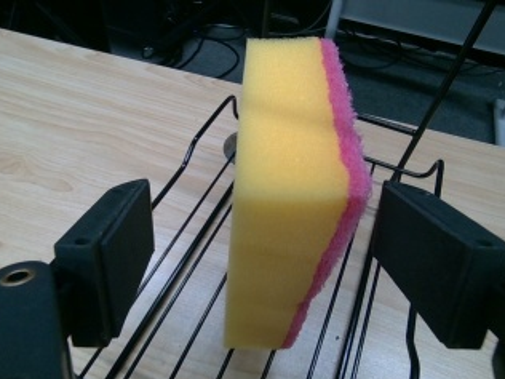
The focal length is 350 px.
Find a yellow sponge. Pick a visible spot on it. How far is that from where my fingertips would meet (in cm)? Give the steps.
Where the fingertips would meet: at (263, 218), depth ≈ 11.2 cm
Yellow sponge: at (290, 192), depth ≈ 7.6 cm
Forward = object depth - fingertip depth = 7.6 - 11.2 = -3.6 cm
Right of the fingertips ≈ 0.3 cm
Down from the fingertips ≈ -0.8 cm
Straight-line distance = √(forward² + right² + down²) = √((-3.6)² + 0.3² + (-0.8)²) = 3.7 cm
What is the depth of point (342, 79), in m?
0.10
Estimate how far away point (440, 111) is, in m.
1.41
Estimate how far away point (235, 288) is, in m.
0.11
